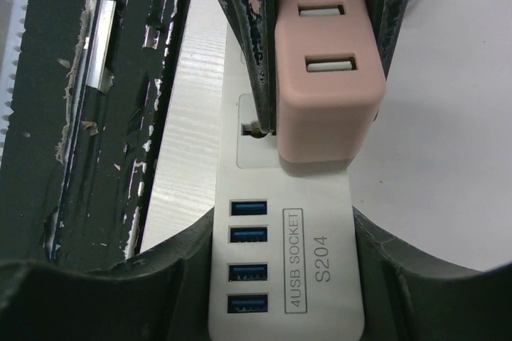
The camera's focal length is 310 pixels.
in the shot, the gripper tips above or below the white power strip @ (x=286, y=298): above
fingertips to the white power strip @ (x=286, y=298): 6 centimeters
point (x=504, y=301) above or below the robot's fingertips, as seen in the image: below
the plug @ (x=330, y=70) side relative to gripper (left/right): right
